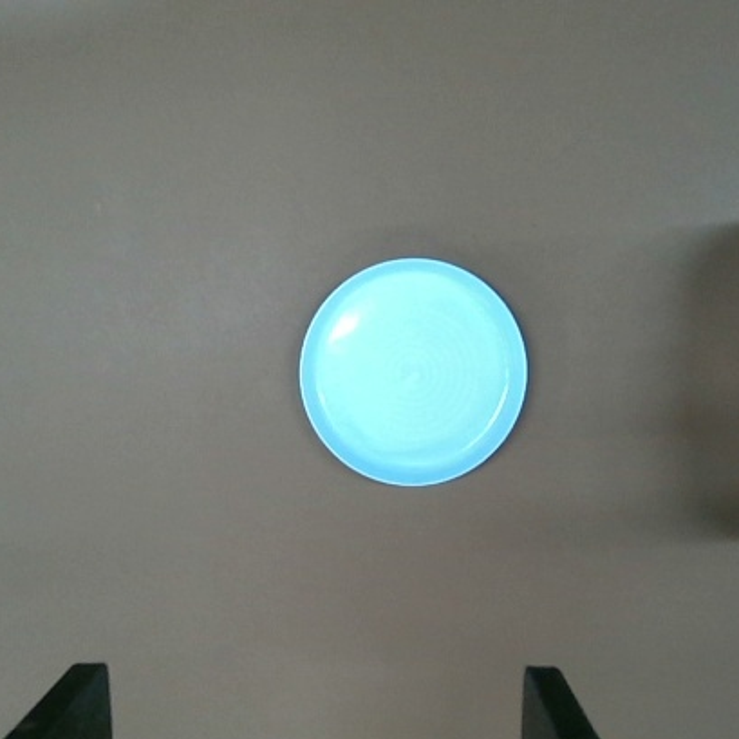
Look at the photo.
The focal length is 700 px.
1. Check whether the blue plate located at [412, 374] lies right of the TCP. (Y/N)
Y.
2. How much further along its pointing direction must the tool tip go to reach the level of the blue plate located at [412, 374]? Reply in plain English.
Around 43.0 cm to go.
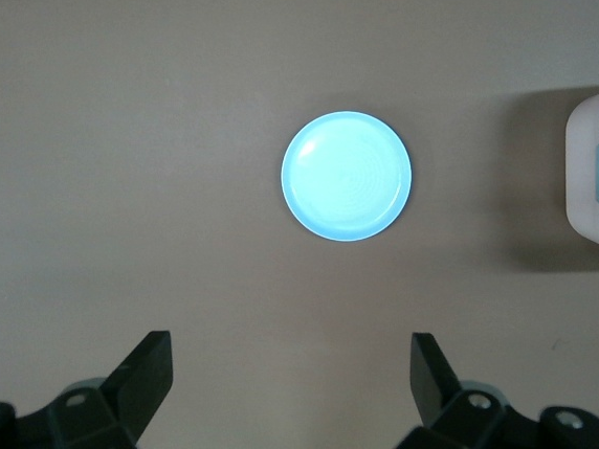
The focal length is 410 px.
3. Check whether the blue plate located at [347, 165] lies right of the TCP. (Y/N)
Y.
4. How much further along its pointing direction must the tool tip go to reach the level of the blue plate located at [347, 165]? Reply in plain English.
Around 43.6 cm to go.
